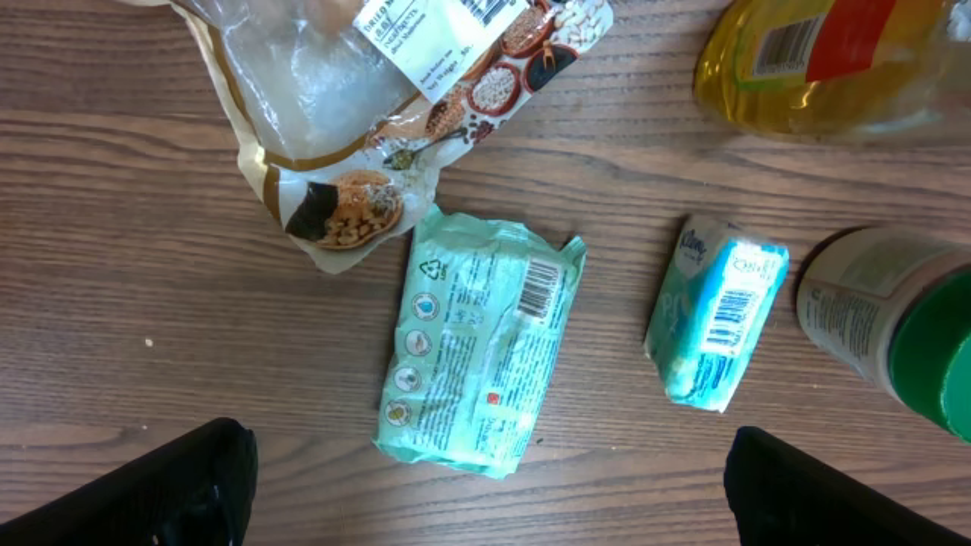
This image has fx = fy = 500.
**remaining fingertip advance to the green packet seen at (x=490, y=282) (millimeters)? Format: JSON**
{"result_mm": 123}

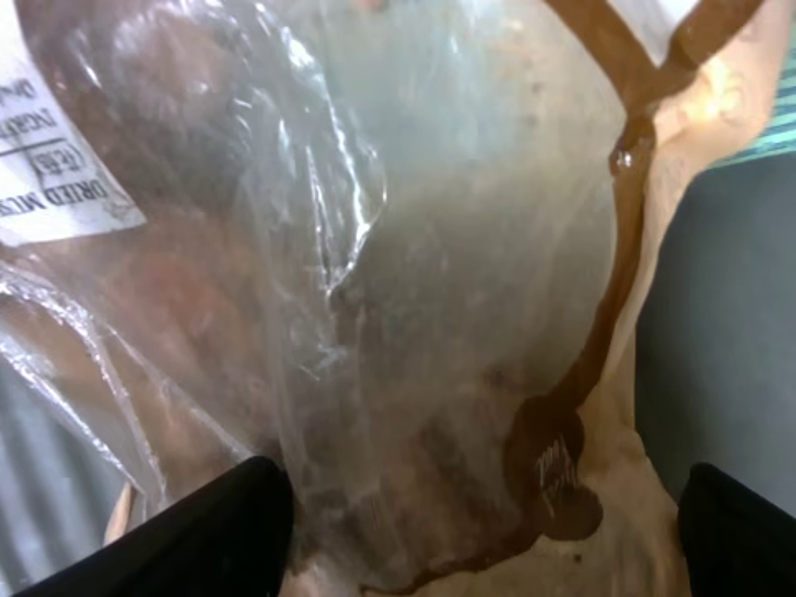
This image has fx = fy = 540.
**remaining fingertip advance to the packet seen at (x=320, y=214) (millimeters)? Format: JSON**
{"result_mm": 20}

